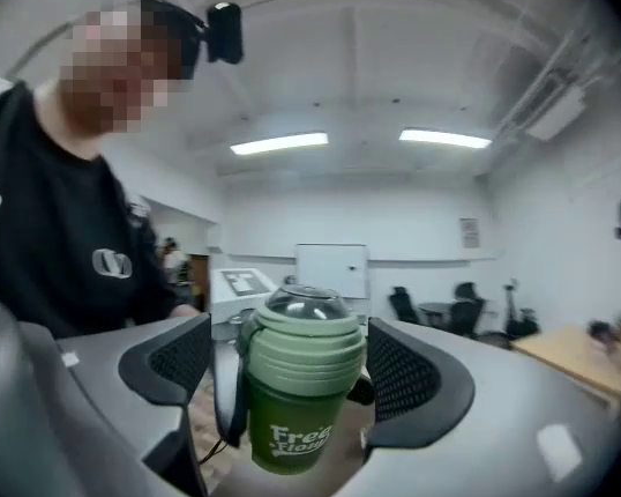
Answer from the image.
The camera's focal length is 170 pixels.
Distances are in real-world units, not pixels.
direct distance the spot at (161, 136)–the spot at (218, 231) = 2.2m
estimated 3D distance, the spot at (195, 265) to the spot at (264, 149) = 3.1m
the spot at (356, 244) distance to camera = 3.0m
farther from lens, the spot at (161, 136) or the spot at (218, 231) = The spot at (218, 231)
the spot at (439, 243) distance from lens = 2.9m
